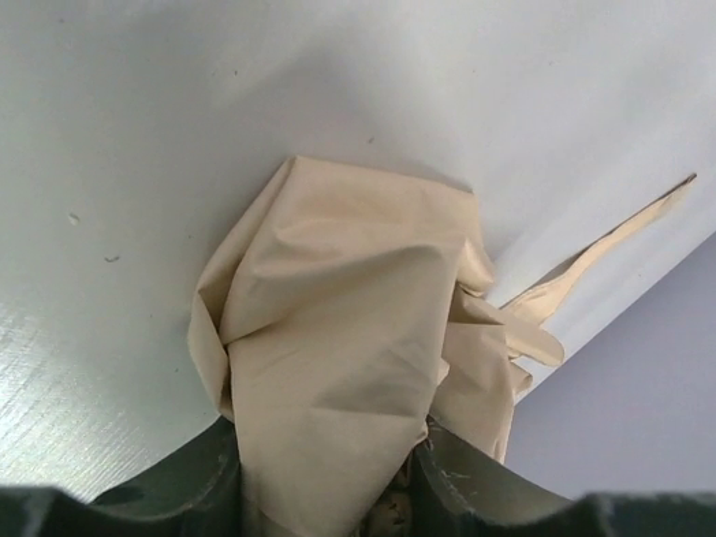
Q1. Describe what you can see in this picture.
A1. A dark gripper holds a bunched-up piece of beige, fabric-like material with a thin strip sticking out to the right, over a pale, shiny surface with a few small specks on it.

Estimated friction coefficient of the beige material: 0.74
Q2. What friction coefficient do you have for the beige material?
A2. The estimated friction coefficient of the beige material is 0.74.

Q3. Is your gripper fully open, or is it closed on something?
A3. It is closed on a piece of crumpled beige material.

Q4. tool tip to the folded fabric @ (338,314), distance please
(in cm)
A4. 4.6 cm

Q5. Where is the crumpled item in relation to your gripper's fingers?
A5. The crumpled beige item is between the gripper's fingers.

